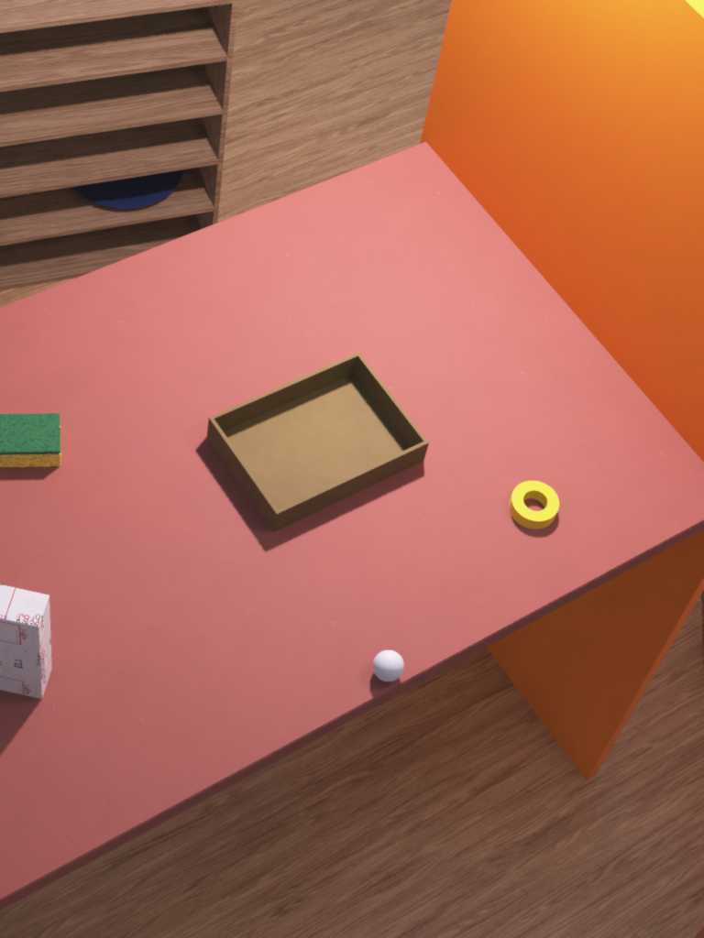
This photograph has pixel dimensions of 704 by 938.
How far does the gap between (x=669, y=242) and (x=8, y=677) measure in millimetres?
959

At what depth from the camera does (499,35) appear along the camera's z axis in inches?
89.71

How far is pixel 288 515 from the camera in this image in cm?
211.4

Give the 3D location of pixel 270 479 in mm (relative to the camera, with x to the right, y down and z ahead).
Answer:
(-102, 13, 2168)

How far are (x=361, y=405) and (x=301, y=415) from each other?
0.270 feet

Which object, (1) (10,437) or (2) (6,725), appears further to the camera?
(1) (10,437)

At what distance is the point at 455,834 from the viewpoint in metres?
2.855

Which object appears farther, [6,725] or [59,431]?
[59,431]

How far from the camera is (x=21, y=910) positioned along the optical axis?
8.831ft

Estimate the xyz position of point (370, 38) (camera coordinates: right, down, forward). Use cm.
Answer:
(4.3, -97.9, 392.4)

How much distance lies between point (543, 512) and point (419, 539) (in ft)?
0.531

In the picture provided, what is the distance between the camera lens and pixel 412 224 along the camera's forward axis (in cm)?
244.8

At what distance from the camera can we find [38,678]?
1.921 metres

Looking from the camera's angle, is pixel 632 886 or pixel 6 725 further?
pixel 632 886

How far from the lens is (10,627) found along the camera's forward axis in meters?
1.835

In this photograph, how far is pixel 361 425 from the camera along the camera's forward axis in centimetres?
223.3

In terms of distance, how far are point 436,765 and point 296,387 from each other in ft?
3.122

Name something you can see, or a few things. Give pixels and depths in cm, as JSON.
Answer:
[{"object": "ball", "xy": [388, 665], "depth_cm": 200.3}]
